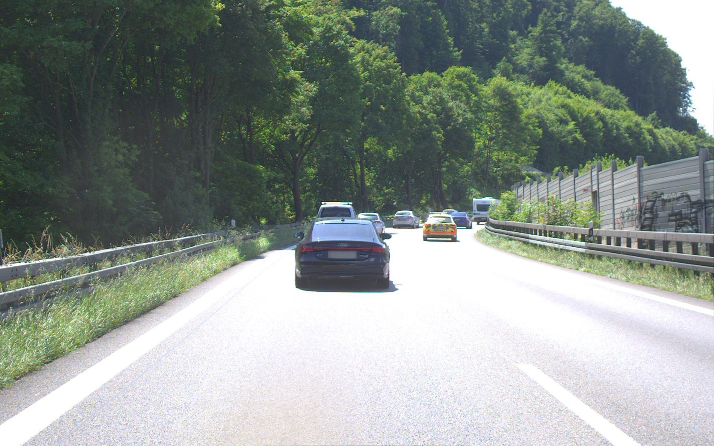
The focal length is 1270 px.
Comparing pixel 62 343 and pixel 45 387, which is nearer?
pixel 45 387

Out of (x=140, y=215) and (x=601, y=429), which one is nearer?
(x=601, y=429)

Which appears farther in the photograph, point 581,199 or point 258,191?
point 258,191

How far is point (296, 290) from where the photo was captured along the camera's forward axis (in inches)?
947

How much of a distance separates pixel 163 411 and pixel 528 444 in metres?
2.84

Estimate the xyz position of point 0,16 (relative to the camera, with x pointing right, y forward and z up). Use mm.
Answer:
(-11370, 40901, 6452)

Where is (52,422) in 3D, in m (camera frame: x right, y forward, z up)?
(-2.14, 9.03, -1.44)

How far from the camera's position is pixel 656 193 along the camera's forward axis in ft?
127

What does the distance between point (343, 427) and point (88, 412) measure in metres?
2.02

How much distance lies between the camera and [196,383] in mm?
11211

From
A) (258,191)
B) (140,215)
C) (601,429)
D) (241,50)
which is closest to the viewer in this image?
(601,429)

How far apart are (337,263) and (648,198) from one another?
1852cm

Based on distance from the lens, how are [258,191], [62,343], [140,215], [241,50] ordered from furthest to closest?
[258,191] → [241,50] → [140,215] → [62,343]

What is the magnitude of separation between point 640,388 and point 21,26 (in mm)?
37010

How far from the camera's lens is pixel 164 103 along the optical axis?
67116mm

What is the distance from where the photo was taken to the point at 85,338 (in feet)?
45.8

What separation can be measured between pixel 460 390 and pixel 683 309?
10699 millimetres

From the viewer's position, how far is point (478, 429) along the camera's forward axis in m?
8.83

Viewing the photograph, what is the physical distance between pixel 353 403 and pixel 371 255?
45.8 ft

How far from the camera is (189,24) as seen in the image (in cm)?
4688

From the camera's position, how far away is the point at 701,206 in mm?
36177

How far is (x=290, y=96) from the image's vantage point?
69.9 meters

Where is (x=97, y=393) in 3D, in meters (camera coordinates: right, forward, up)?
(-2.11, 10.47, -1.43)
